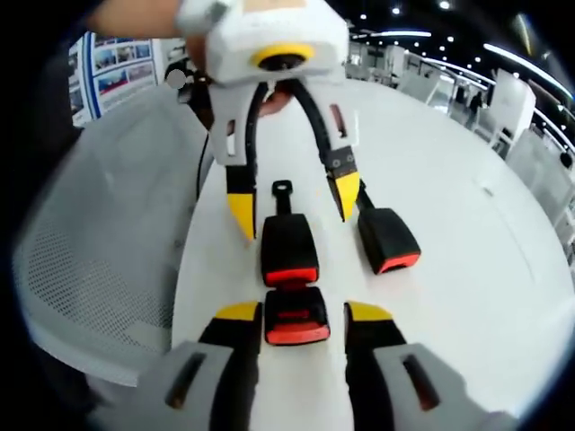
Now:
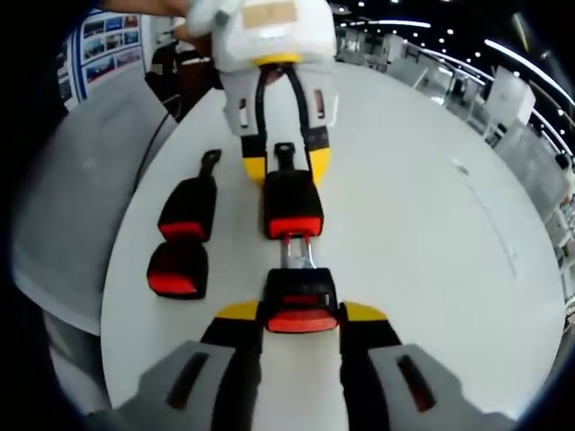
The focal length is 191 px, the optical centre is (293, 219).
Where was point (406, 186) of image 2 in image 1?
[453, 214]
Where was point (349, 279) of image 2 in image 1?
[432, 300]
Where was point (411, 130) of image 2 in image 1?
[442, 155]
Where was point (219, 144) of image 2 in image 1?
[283, 172]
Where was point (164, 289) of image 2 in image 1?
[289, 341]
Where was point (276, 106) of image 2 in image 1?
hidden
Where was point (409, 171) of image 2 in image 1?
[452, 199]
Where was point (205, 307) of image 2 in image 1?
[324, 347]
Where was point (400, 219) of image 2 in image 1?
[455, 245]
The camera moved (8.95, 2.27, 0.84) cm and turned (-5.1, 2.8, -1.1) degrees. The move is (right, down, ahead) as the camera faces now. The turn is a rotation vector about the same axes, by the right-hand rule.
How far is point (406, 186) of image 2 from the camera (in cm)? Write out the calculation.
Match in image 1: (453, 214)
Lens distortion: too large to triangulate
Estimated depth: about 22.8 cm
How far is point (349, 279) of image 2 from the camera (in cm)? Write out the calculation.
Match in image 1: (432, 300)
Lens distortion: too large to triangulate
Estimated depth: about 15.3 cm
